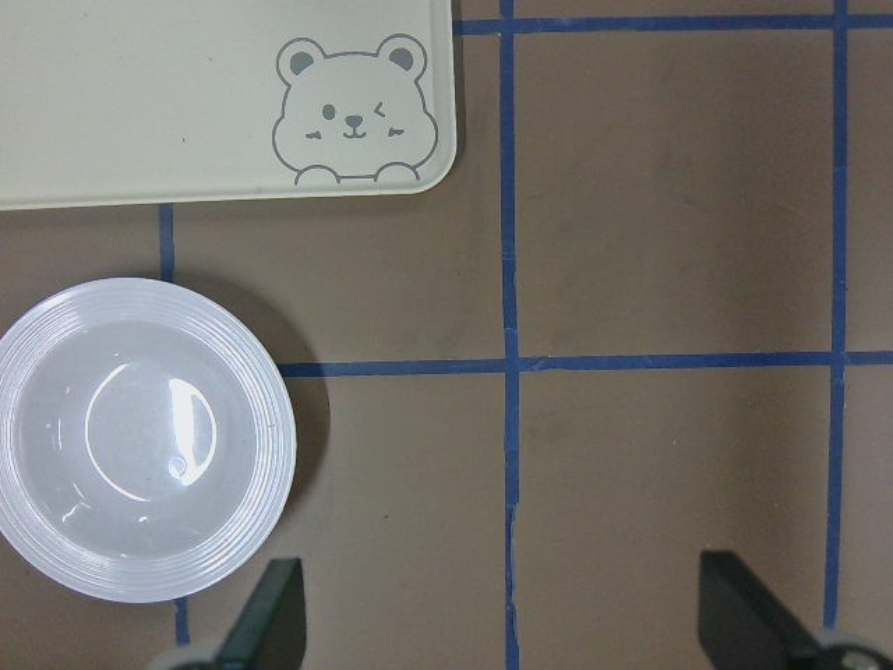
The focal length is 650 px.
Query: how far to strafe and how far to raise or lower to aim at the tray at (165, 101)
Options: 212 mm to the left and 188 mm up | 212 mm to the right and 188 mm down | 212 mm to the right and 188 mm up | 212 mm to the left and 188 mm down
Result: 212 mm to the left and 188 mm up
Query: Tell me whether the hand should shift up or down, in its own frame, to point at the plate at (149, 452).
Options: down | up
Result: down
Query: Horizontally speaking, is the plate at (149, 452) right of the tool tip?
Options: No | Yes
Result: No
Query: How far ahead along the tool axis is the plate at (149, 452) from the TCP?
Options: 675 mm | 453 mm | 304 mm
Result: 304 mm
